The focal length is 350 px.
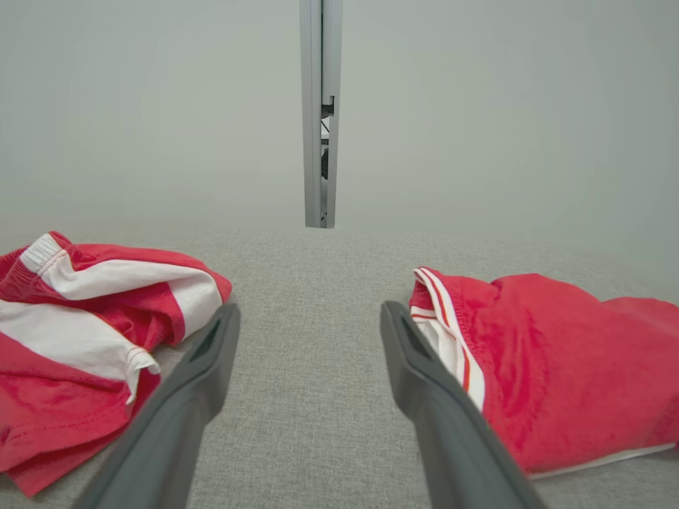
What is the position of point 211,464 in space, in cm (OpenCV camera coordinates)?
(-6.7, 11.0, 17.5)

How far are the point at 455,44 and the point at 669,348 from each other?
43.9cm

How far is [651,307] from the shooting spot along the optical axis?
28.2 cm

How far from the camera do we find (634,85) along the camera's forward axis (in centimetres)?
51.3

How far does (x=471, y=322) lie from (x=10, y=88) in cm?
77.5

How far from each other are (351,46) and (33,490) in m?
0.560

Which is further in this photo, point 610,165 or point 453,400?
point 610,165

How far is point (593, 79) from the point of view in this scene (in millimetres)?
510

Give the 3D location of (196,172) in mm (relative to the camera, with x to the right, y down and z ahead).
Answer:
(-249, -144, 584)

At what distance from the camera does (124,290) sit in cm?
21.9

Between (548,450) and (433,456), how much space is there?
0.149 meters

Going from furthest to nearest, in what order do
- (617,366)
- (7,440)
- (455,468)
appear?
(617,366), (7,440), (455,468)

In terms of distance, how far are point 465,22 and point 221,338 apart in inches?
21.66

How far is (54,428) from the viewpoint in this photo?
165 mm

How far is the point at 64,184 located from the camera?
1.946ft

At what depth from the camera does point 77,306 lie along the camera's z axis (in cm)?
21.6

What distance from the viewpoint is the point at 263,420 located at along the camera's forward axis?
7.78 inches

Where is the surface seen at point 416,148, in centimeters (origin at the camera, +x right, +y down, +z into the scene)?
(11.9, -16.5, 55.6)

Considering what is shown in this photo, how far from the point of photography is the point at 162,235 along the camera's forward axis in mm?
379

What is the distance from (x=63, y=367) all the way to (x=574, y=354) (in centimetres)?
30.8

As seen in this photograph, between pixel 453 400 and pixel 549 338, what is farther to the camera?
pixel 549 338

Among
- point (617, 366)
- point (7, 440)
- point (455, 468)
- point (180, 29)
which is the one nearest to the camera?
point (455, 468)
